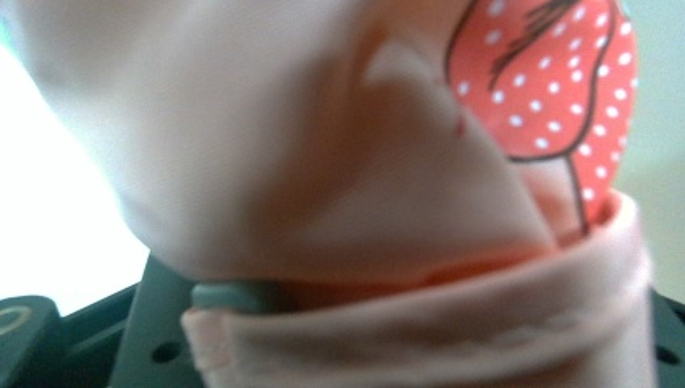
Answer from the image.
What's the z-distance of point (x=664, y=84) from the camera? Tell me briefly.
Somewhere near 6.8 in.
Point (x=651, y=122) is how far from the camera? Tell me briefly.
6.6 in.
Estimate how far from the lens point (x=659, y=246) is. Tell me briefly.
6.3 in.
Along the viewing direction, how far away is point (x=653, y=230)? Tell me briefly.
6.3 in.
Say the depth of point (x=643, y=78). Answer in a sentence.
That's 6.8 in.
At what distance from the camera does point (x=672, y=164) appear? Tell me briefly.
Maybe 6.5 in.
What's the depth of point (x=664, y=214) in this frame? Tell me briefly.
Around 6.4 in.
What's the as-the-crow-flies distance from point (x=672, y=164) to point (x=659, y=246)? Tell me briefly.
Estimated: 1.6 in.
